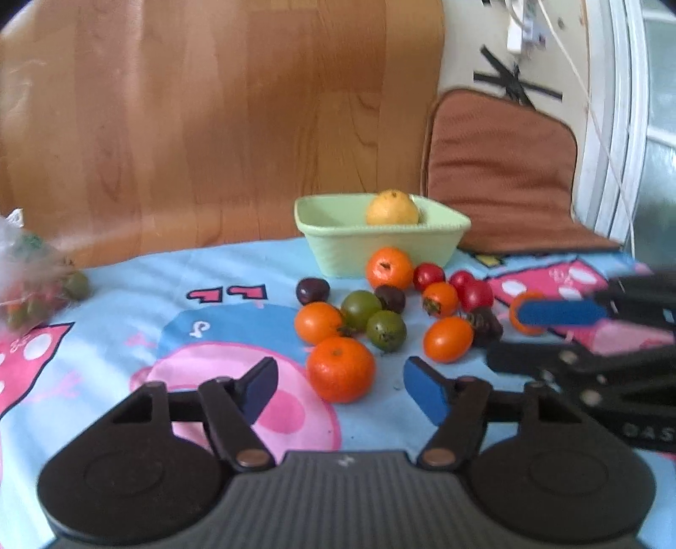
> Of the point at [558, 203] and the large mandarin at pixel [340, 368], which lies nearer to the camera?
large mandarin at pixel [340, 368]
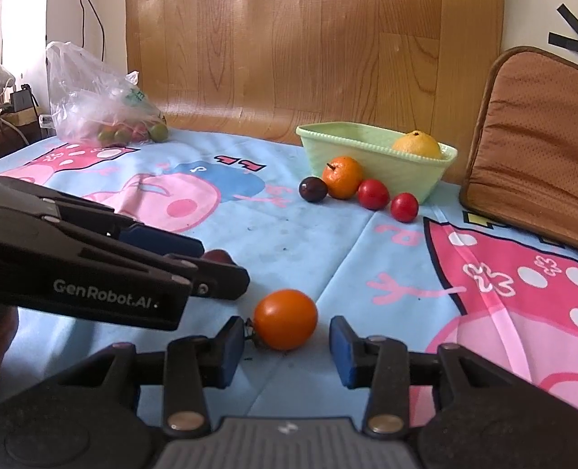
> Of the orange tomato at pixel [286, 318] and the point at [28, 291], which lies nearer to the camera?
point at [28, 291]
